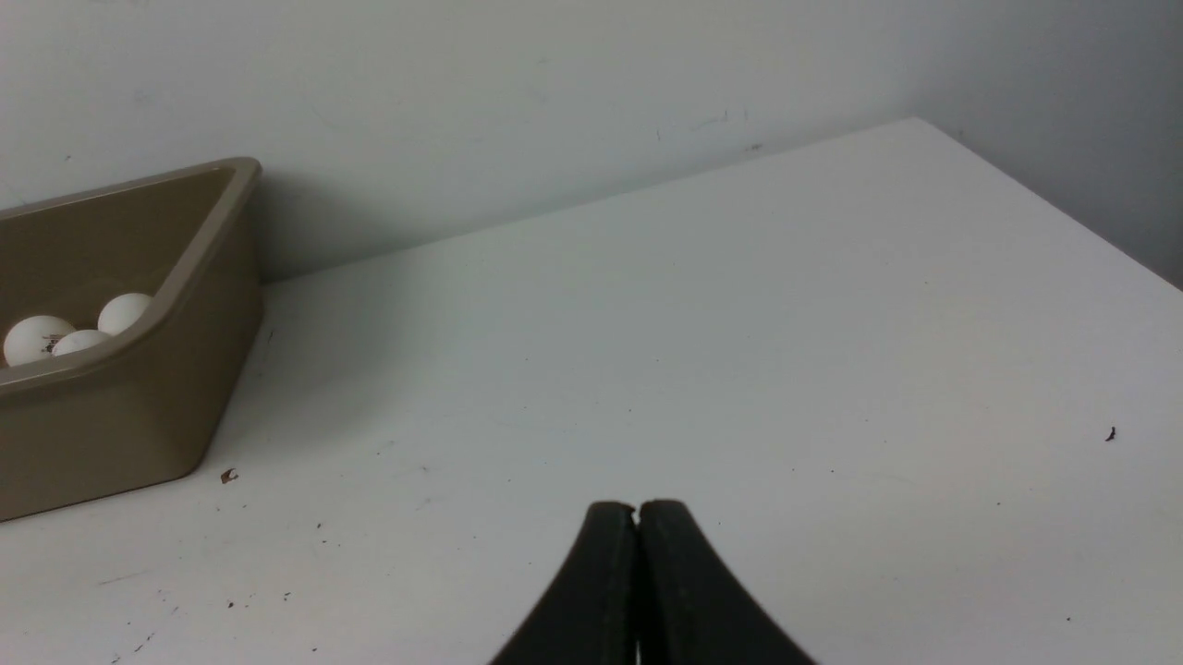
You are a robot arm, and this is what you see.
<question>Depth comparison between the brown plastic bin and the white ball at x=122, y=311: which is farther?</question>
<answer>The white ball.</answer>
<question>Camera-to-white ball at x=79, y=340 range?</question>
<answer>Around 47.2 cm.</answer>
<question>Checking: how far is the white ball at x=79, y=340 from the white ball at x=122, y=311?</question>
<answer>Around 3.1 cm.</answer>
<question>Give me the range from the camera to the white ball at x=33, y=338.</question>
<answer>Around 49.7 cm.</answer>
